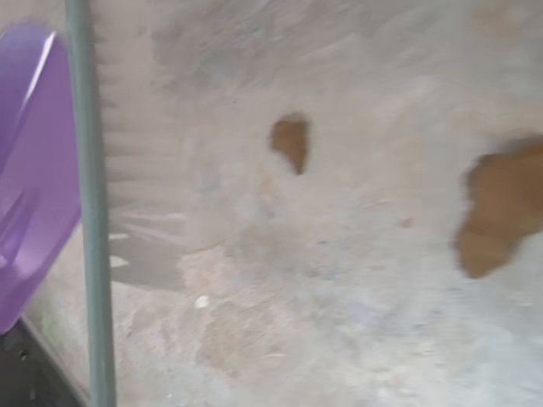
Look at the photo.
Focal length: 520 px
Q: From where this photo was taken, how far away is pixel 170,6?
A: It's roughly 0.311 metres from the lens.
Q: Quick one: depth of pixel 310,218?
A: 0.256 metres.
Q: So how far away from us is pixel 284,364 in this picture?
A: 0.264 metres or so.
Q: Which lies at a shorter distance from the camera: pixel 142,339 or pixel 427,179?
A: Pixel 427,179, by the look of it.
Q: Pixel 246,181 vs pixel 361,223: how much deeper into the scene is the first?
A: 0.038 metres, approximately.
